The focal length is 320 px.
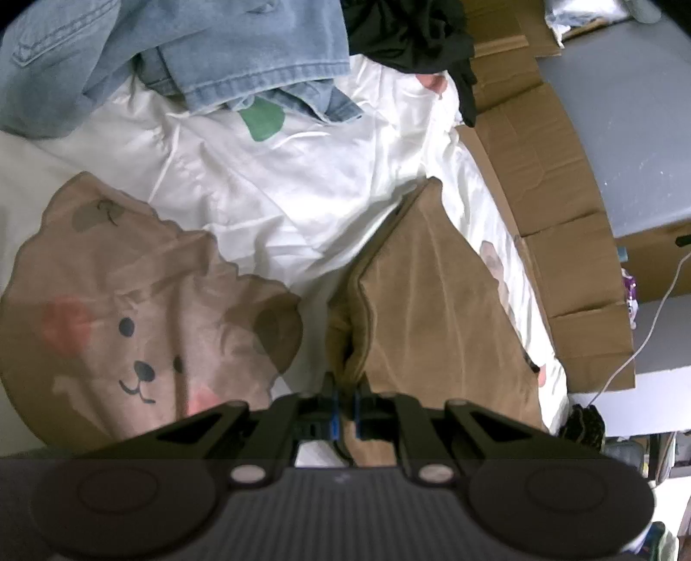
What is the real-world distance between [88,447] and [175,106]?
0.232 m

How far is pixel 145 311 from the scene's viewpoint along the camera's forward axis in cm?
15.8

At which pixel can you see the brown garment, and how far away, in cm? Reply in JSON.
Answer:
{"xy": [431, 310], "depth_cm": 27.8}

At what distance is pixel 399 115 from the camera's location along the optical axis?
341 mm

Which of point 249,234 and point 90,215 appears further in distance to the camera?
point 249,234

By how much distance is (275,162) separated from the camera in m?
0.229

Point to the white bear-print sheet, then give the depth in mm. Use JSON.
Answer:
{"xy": [277, 194], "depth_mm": 226}

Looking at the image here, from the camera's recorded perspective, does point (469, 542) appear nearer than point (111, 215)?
Yes

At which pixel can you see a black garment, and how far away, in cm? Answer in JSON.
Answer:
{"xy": [411, 34], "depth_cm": 28.0}

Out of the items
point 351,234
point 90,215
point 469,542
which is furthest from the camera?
point 351,234

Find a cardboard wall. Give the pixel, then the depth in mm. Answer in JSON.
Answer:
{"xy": [553, 208], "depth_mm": 560}

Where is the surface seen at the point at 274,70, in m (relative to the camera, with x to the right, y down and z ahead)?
(-0.053, -0.183, 0.196)

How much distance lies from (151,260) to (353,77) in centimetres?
31.3

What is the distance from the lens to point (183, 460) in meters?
0.061

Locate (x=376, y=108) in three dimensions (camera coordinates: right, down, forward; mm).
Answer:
(41, -234, 328)

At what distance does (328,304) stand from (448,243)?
17.6 cm

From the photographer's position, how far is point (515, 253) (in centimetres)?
52.9

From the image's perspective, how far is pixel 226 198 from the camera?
19.9 cm

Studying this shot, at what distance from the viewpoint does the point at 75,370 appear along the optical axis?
12.5 cm

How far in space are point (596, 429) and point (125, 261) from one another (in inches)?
34.33

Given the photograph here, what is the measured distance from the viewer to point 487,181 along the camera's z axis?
57.3cm
